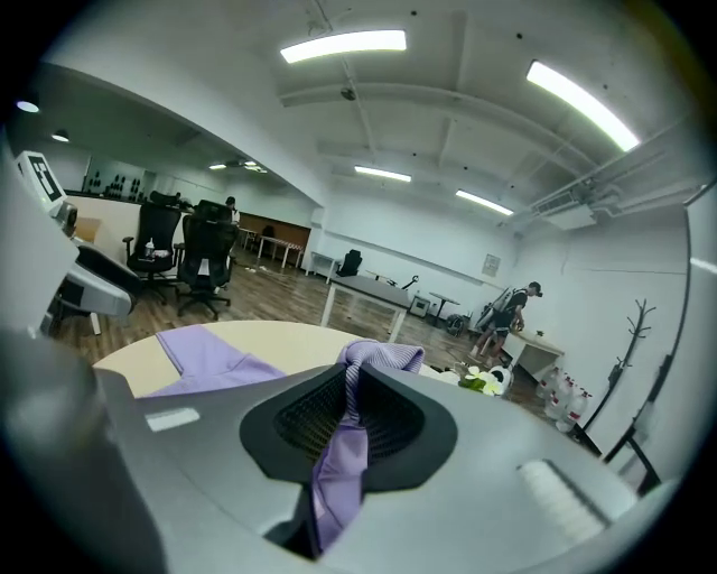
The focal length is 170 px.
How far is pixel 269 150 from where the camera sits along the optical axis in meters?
2.423

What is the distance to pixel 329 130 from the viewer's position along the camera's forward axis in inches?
113.53

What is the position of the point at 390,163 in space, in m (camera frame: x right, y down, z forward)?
(0.752, -2.532, 3.169)

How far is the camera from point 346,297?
4.011 meters

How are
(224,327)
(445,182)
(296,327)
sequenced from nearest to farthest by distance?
1. (224,327)
2. (296,327)
3. (445,182)

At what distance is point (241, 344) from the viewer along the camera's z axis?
38.1cm

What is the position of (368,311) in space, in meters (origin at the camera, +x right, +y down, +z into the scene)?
(0.265, 0.622, 3.510)

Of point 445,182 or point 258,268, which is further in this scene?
point 258,268

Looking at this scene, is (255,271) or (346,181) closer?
(255,271)

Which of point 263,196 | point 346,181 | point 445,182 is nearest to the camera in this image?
point 445,182

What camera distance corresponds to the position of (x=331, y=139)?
318.4 cm

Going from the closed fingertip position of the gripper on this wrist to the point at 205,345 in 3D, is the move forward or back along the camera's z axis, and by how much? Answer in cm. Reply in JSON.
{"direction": "forward", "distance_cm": 20.6}

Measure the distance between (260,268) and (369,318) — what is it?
297.3cm

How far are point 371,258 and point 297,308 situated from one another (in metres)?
2.895

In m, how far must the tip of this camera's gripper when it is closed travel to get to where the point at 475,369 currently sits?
0.427

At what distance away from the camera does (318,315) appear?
252.3 centimetres

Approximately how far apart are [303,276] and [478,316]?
5033 millimetres

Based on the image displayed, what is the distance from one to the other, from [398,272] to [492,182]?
10.258 feet

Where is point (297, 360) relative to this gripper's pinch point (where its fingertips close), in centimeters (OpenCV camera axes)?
(-14.6, 15.6, 30.5)

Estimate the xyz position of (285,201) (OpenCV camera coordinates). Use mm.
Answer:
(-2415, -2761, 5293)

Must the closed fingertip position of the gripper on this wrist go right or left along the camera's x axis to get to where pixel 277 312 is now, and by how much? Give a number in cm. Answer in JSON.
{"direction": "left", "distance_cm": 104.9}

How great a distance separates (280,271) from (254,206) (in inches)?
137.74

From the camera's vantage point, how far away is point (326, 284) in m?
4.648

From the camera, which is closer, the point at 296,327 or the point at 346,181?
the point at 296,327

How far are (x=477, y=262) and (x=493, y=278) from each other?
0.630m

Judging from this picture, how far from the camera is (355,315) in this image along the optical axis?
3.047 metres

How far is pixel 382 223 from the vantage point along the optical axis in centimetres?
458.6
